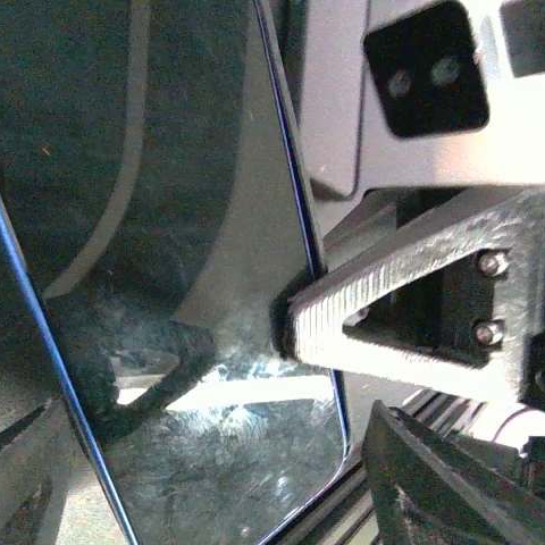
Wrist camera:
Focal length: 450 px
Operator: how much do i slide the jaws over and up or down so they're lined up on the phone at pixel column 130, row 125
A rough figure will do. Say it as you would aloud.
Robot: left one inch, up two inches
